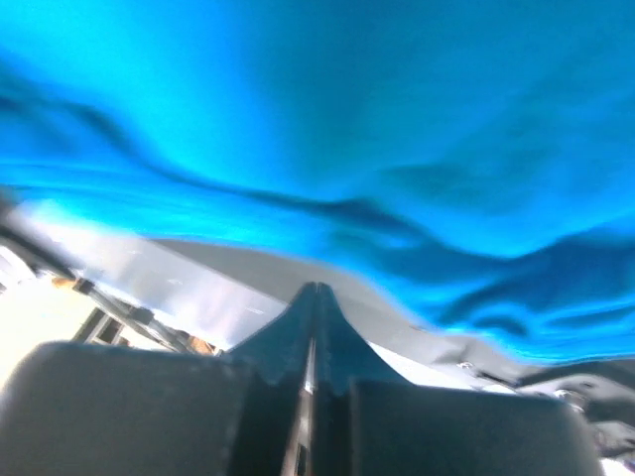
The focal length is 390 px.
Of the point at (383, 313) and the point at (552, 403), nearest the camera position is the point at (552, 403).
From where the picture was taken, the point at (400, 316) is about 9.7 in away.
Relative to the camera, the point at (364, 439) sits at a depth of 1.5 in.
Between the point at (381, 310) and the point at (401, 441), the object deeper in the scene is the point at (381, 310).
